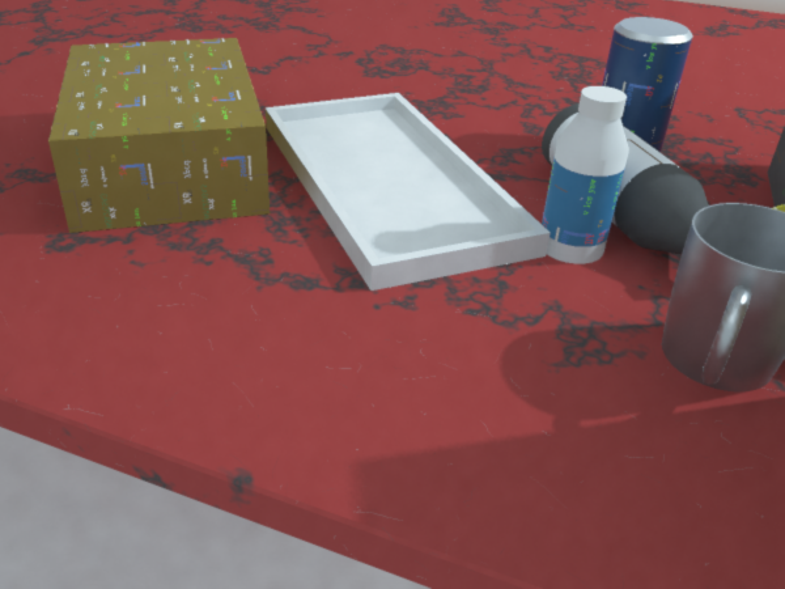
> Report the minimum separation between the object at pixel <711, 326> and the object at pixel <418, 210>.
11 centimetres
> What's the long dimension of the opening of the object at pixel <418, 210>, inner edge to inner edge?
28 centimetres
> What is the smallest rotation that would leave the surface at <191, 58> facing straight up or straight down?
0°
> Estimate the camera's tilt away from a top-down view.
54°
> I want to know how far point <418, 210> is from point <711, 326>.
25 centimetres
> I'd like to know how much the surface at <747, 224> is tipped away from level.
89°
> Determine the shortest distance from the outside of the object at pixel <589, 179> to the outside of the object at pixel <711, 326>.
8 centimetres
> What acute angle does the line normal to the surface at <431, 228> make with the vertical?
0°
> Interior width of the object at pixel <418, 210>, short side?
13 centimetres
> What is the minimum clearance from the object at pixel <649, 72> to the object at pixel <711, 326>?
23 centimetres
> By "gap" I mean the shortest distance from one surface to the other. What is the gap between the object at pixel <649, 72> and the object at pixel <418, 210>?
14 centimetres
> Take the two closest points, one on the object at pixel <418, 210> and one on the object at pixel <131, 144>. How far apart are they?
2 centimetres
